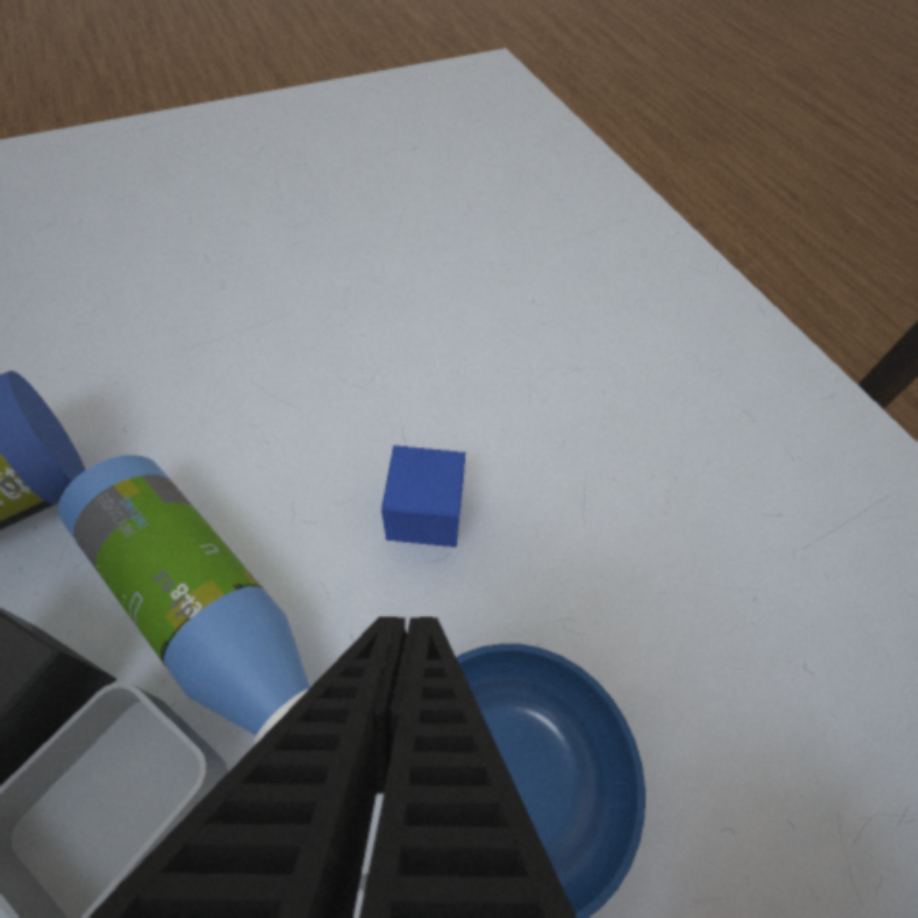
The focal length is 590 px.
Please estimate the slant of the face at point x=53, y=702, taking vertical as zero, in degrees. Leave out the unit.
0
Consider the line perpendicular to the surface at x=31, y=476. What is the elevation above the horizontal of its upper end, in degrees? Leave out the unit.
18
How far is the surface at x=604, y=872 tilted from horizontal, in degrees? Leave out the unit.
59
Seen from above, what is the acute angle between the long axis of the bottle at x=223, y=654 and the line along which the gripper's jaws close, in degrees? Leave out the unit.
44
